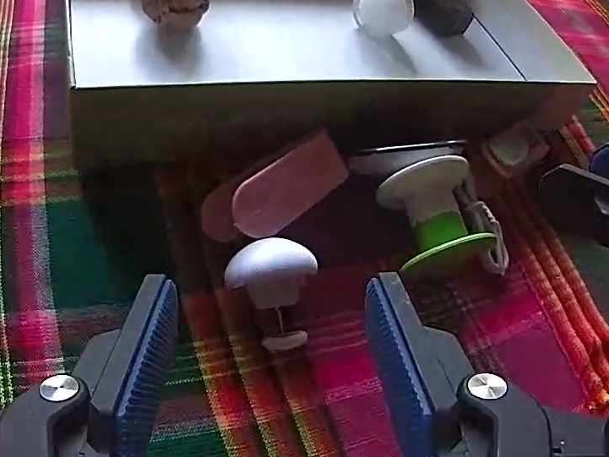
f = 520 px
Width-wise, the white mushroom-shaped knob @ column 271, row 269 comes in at 2.0 centimeters.
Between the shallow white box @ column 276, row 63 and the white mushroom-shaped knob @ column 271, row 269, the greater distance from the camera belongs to the shallow white box.
